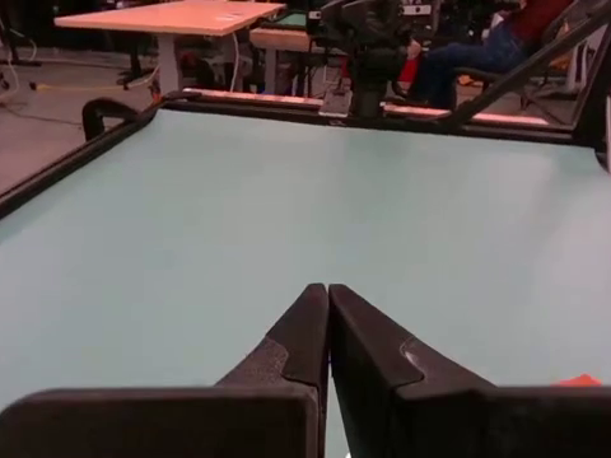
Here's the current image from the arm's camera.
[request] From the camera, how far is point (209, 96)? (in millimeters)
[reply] Point (209, 96) is at a depth of 781 mm.
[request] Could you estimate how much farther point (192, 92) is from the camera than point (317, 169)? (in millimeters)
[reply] From the viewpoint, point (192, 92) is farther than point (317, 169) by approximately 203 mm.
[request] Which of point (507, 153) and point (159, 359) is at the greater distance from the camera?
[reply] Depth comparison of point (507, 153) and point (159, 359): the farther is point (507, 153).
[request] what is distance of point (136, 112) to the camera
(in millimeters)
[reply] Relative to the camera, point (136, 112) sits at a depth of 676 mm.
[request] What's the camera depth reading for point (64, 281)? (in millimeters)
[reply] As far as I can tell, point (64, 281) is 355 mm from the camera.
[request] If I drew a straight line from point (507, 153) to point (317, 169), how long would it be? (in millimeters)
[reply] The actual distance between point (507, 153) and point (317, 169) is close to 328 mm.
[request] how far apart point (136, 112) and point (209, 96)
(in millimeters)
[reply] The actual distance between point (136, 112) and point (209, 96) is close to 155 mm.
